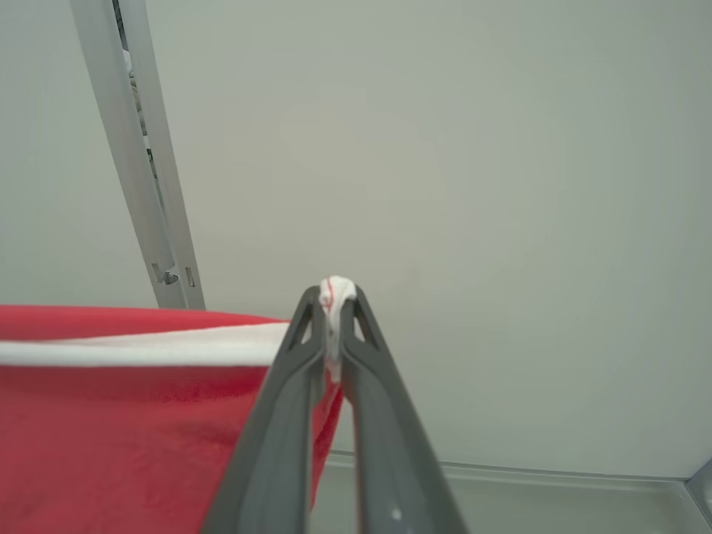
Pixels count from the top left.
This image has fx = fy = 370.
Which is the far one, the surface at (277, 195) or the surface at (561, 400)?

The surface at (561, 400)

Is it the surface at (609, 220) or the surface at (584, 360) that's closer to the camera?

The surface at (609, 220)

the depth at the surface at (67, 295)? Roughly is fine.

About 54 cm

